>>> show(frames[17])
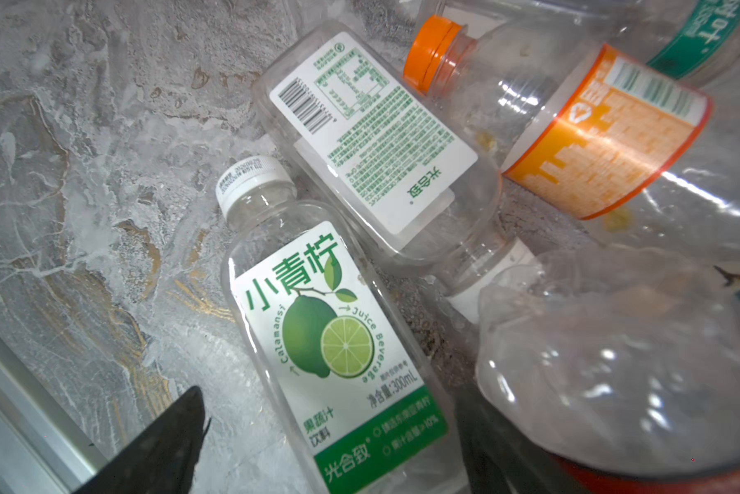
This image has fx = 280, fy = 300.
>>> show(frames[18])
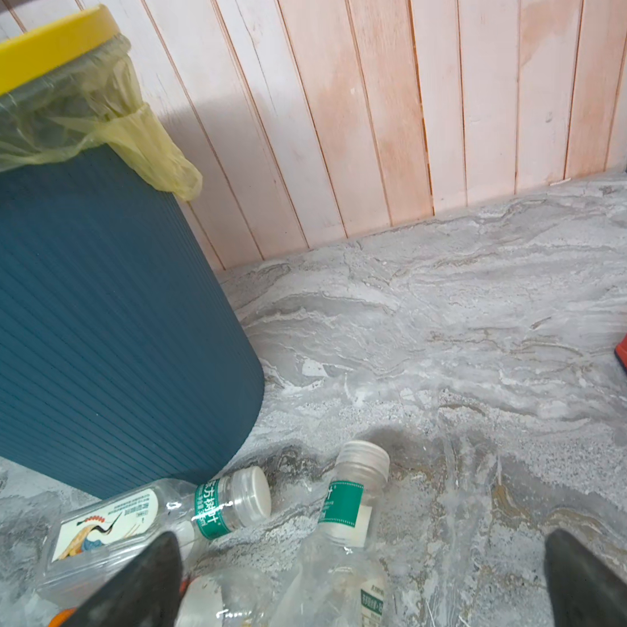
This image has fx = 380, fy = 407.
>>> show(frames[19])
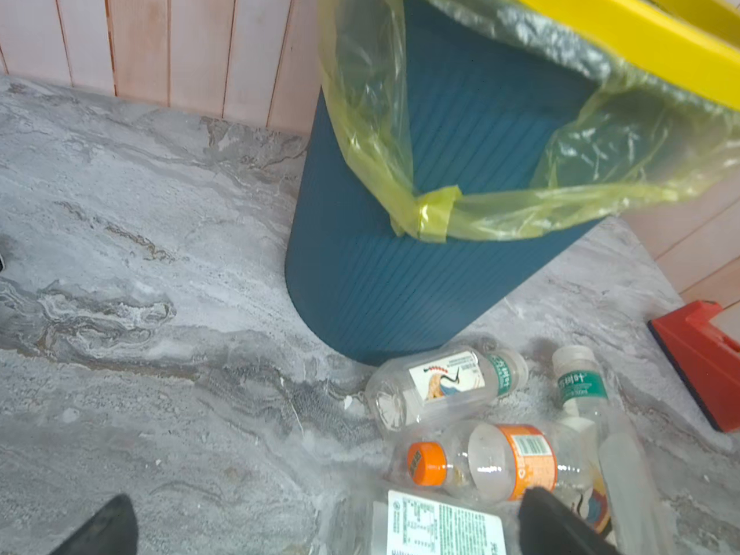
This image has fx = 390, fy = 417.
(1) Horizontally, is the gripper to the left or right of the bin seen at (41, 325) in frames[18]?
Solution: right
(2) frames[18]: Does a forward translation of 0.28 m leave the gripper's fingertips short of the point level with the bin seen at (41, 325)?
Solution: no
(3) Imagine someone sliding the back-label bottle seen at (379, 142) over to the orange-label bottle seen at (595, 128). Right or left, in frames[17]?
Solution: right
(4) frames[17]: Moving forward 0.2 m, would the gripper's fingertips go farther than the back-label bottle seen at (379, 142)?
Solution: yes
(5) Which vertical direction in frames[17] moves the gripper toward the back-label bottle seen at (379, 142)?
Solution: up
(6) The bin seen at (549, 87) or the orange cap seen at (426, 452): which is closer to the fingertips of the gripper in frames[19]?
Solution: the bin
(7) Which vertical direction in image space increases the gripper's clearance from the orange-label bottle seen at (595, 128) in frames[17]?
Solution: down
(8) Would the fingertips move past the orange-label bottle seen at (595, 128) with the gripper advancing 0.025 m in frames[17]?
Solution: no
